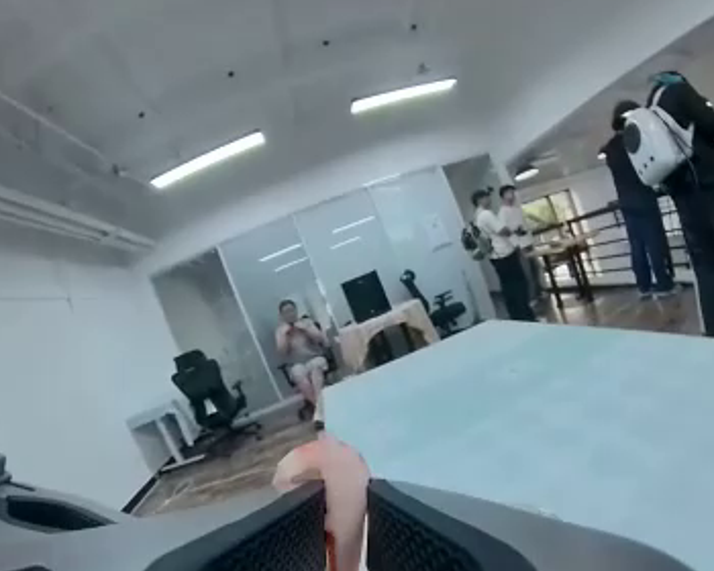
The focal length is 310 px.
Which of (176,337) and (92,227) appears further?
(176,337)

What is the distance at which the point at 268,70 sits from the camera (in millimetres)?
2878

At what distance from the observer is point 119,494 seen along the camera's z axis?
1.901 metres

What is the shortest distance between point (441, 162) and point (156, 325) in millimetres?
4303

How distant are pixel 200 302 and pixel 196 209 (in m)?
1.196

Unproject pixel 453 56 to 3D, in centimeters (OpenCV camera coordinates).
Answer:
(121.0, -296.0, 348.4)

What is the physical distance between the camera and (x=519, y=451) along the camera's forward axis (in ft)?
1.293

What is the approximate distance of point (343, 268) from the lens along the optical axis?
382.0 centimetres

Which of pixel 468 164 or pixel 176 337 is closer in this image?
pixel 176 337

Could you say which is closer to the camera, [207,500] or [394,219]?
[207,500]

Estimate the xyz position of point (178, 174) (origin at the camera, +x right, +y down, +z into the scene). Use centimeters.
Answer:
(-168.9, -110.1, 269.8)

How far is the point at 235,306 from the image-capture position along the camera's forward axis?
3755mm

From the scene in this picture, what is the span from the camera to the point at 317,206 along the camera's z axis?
3.834 metres

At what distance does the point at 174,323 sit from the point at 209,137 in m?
2.342

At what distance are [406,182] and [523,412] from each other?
3820 millimetres

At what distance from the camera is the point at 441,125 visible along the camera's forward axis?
4.014m

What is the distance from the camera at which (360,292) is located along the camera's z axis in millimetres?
3133
